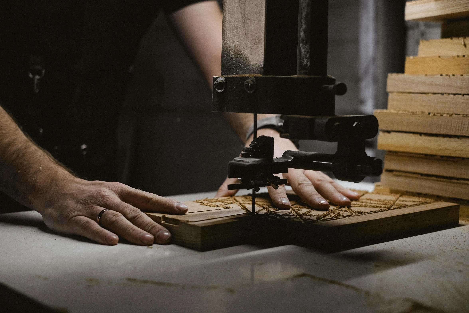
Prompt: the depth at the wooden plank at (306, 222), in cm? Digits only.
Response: 79.8

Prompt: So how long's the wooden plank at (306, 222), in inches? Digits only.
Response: 13.8

